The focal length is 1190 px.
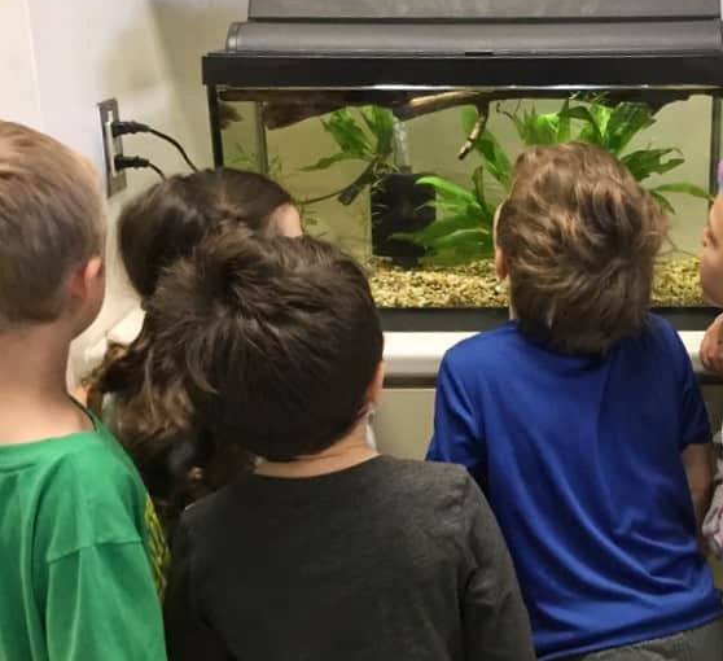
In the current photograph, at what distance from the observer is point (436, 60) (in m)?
1.46

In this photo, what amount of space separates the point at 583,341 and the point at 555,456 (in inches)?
4.8

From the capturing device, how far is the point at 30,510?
0.98 metres

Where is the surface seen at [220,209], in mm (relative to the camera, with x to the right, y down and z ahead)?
(-146, -126, 1258)

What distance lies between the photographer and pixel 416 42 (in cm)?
150

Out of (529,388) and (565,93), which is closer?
(529,388)

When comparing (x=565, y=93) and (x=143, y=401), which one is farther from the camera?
(x=565, y=93)

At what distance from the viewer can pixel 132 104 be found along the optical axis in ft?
5.69

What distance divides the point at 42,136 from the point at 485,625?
0.56m

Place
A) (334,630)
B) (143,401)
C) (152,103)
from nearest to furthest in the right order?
(334,630)
(143,401)
(152,103)

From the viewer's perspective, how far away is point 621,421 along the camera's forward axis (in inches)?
48.1

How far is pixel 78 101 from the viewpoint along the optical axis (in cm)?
149

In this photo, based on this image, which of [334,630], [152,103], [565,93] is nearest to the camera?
[334,630]

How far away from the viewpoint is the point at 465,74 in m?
1.46

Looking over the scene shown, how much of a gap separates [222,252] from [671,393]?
1.75ft

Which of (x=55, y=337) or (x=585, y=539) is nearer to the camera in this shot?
(x=55, y=337)

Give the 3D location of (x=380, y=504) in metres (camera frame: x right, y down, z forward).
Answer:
(0.02, 0.14, 0.98)

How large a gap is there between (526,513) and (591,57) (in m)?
0.57

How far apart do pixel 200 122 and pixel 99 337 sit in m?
0.64

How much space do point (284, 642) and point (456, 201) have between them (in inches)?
28.9

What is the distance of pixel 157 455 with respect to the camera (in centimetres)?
119

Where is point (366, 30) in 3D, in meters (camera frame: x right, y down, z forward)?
(0.01, -0.38, 1.54)

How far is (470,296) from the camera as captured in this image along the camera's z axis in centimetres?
156
